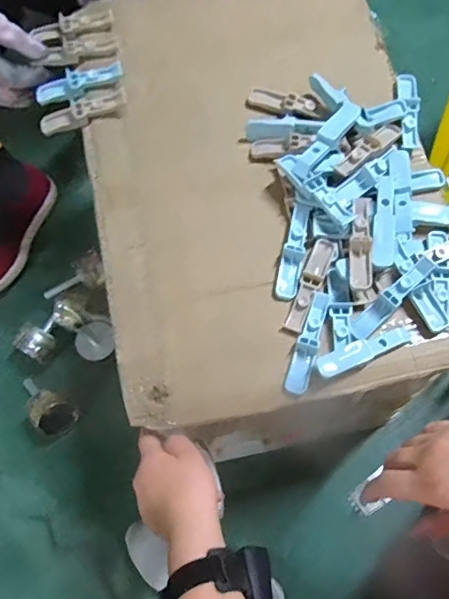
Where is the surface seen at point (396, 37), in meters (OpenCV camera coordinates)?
(0.412, -0.605, 1.198)

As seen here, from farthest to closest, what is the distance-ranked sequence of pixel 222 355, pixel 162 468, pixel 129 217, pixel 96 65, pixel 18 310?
pixel 18 310 → pixel 96 65 → pixel 129 217 → pixel 222 355 → pixel 162 468

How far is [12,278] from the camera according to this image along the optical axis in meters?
0.87

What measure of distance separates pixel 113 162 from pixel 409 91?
33.5 cm

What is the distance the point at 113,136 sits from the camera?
579mm

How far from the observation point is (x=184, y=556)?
346 mm

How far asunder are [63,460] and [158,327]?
0.40 meters

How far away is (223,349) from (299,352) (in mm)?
77

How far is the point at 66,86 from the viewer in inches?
23.73

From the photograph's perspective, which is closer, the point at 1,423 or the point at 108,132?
the point at 108,132

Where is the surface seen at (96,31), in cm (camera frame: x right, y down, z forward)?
(-14.3, -30.5, 64.7)

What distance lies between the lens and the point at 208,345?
1.525 feet

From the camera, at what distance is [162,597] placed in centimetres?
34.5

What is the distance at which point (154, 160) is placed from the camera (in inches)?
22.27

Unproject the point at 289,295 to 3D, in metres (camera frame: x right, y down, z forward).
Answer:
(0.064, -0.002, 0.463)

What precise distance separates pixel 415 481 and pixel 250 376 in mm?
191

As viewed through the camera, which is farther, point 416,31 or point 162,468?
point 416,31

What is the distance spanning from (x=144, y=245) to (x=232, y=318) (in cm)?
11.9

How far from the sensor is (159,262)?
0.50m

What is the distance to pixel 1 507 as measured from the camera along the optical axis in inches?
27.98

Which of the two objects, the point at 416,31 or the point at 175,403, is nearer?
the point at 175,403

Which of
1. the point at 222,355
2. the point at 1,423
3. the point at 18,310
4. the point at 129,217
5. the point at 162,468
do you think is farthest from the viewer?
the point at 18,310

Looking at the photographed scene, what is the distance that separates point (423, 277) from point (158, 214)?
27.9cm
